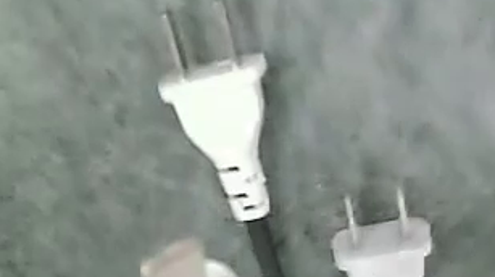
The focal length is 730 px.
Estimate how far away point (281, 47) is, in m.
0.179
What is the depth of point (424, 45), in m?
0.176
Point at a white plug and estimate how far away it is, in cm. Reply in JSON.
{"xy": [216, 99], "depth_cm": 17.2}
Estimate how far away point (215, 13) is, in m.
0.176
